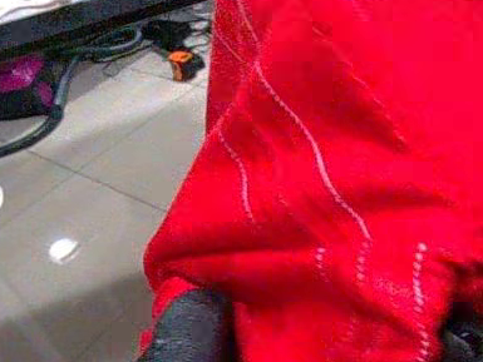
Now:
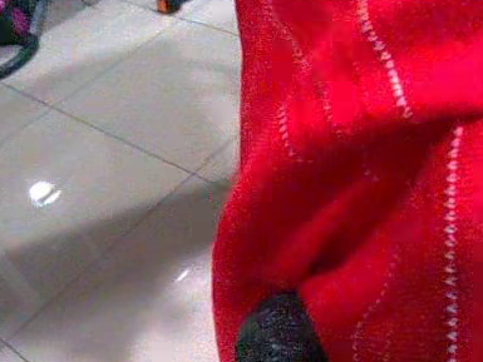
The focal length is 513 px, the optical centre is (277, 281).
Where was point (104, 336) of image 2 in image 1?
out of view
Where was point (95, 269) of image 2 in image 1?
[116, 328]
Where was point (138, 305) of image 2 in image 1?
out of view
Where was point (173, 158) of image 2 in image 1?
hidden
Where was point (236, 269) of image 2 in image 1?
on the gripper
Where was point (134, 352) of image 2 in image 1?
out of view
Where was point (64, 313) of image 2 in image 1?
out of view
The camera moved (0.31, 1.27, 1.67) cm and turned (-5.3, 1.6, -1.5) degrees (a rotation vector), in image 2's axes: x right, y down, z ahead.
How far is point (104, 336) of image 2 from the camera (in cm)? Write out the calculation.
Same point in image 1: out of view, so can't triangulate
Depth by eye ≈ 88.2 cm
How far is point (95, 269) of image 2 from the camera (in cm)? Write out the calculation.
Same point in image 1: (116, 328)
Lens distortion: small
Corrected for the turn = (116, 328) rotated by (5.3, -1.6, 1.5) degrees = (100, 276)
Parallax in y = 276 - 269 = 7 px, too small to triangulate
Depth by eye ≈ 95.7 cm
